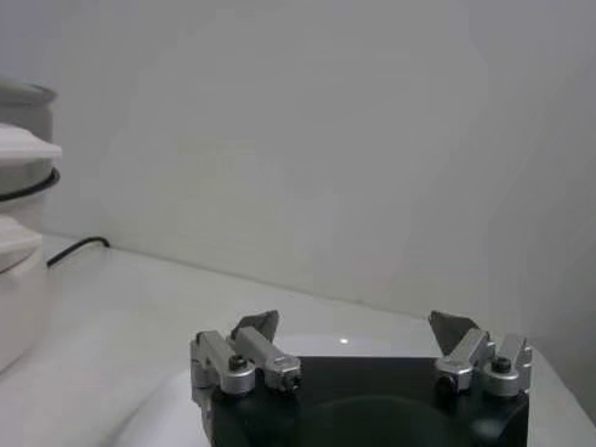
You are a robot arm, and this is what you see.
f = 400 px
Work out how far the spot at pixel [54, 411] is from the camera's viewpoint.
30.8 cm or so.

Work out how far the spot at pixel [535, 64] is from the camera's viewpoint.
43.9 cm or so.

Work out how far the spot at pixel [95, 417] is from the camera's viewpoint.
30.6 cm or so.

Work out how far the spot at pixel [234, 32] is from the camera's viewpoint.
52.0 cm or so.

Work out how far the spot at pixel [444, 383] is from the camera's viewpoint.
14.3 cm or so.

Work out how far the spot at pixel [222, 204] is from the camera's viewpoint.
57.0 cm or so.

